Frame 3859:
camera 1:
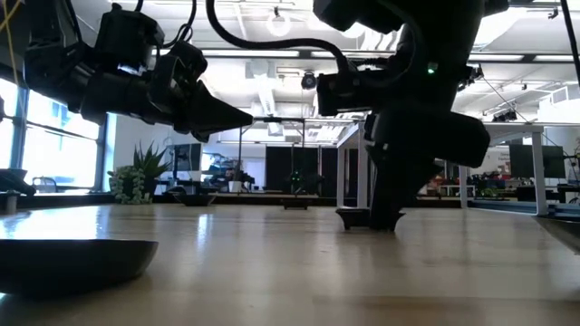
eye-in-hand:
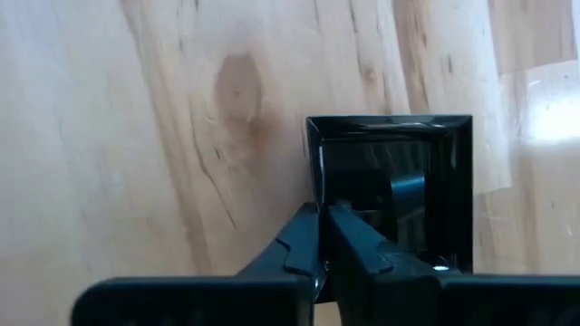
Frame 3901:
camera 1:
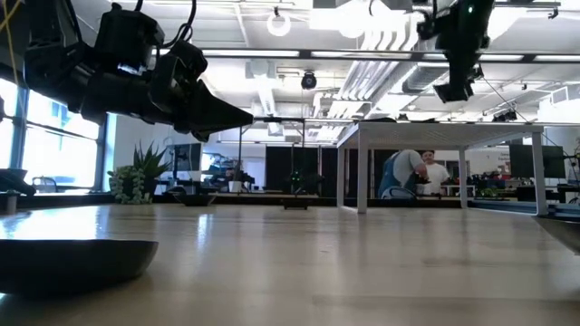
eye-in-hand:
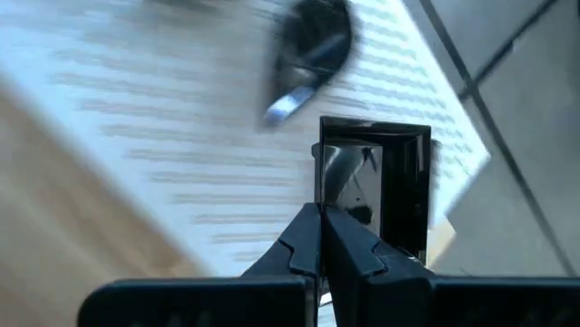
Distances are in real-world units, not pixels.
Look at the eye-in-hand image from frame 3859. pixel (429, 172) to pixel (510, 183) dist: 0.05 m
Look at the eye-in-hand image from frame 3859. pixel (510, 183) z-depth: 0.13 m
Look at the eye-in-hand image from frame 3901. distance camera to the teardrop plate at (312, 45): 0.18 m
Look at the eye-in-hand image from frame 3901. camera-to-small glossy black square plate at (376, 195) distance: 0.12 m
